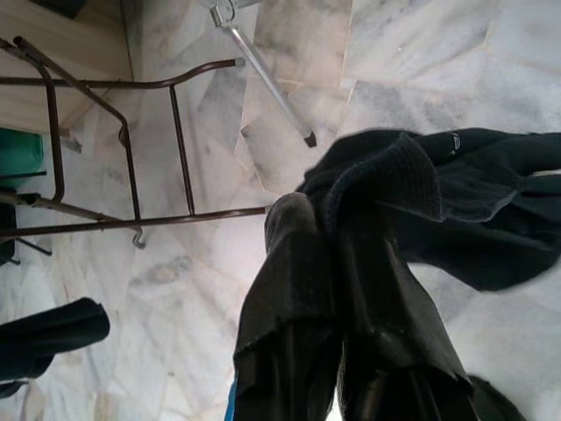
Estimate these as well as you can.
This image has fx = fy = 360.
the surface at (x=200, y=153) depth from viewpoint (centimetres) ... 110.4
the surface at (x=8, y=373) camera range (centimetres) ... 59.4
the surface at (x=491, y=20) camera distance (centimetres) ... 69.4
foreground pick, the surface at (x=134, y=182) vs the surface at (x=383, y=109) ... surface at (x=383, y=109)
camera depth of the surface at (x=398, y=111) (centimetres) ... 79.0
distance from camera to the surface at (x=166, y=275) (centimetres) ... 117.9
